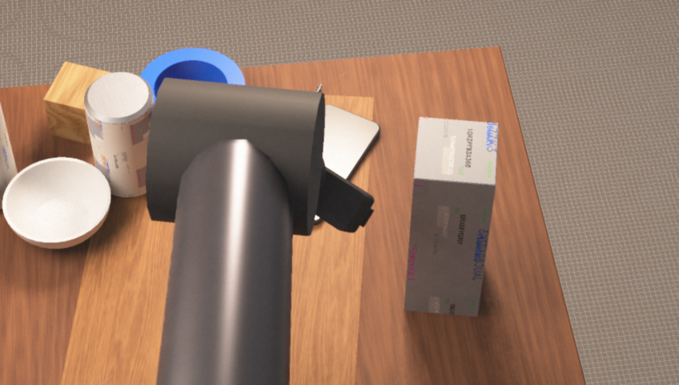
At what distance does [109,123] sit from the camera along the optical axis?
4.810ft

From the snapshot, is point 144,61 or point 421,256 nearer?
point 421,256

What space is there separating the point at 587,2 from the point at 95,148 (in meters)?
1.740

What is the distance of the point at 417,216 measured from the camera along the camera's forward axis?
1362 millimetres

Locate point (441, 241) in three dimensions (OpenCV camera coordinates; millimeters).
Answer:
(91, 44, 1388)

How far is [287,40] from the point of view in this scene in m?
2.990

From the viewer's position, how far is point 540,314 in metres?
1.479

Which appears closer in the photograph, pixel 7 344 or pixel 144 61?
pixel 7 344

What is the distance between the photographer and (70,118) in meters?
1.579

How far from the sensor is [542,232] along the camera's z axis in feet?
5.051

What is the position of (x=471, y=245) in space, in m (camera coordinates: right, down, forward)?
(0.118, 0.048, 1.389)

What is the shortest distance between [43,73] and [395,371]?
166.1cm

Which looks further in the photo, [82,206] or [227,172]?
[82,206]

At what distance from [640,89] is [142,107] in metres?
1.635

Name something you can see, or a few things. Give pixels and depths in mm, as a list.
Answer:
- box (451, 215): 1357 mm
- can (120, 130): 1474 mm

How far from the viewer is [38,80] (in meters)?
2.920

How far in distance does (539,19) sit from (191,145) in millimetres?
2019

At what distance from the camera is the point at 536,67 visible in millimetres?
2951
